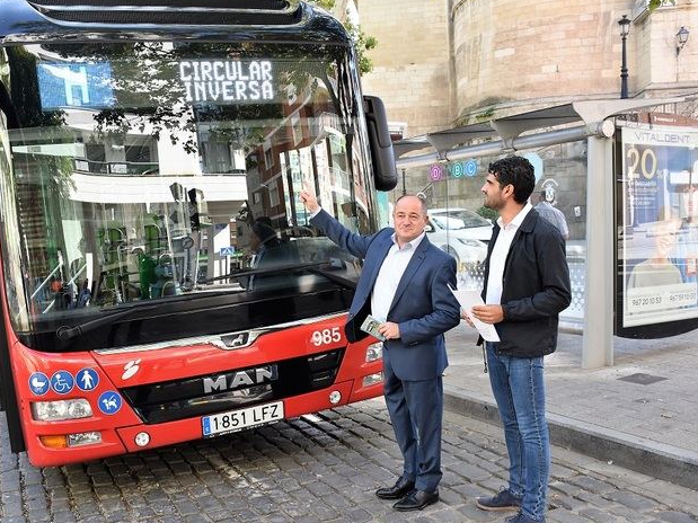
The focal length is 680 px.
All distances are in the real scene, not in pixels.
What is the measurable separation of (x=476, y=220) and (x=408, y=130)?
29.4 metres

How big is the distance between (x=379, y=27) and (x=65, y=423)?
36084 millimetres

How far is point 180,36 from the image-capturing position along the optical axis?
420 cm

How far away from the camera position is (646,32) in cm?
2706

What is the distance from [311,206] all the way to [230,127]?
2.33 feet

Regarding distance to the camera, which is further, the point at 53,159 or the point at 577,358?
the point at 577,358

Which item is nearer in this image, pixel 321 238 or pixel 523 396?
pixel 523 396

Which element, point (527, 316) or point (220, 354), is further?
point (220, 354)

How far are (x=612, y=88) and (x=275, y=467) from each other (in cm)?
2849

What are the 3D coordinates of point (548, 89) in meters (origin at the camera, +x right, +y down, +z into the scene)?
(8.60, -7.42, 29.63)

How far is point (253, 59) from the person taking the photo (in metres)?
4.36

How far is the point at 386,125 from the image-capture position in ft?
16.4

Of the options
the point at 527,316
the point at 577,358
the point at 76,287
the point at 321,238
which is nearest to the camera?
the point at 527,316

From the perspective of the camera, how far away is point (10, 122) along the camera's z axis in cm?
379

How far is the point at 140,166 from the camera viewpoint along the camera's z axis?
4002 mm

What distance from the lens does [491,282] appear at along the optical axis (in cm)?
341

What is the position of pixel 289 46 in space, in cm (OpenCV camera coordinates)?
(-39, -142, 449)

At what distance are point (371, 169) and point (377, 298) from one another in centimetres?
134

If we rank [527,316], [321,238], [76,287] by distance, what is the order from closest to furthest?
[527,316], [76,287], [321,238]

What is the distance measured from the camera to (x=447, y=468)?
452cm

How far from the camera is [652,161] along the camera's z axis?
670cm

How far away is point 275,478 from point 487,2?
30.7 metres

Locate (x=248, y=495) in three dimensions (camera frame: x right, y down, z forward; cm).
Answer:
(-62, 145, 420)
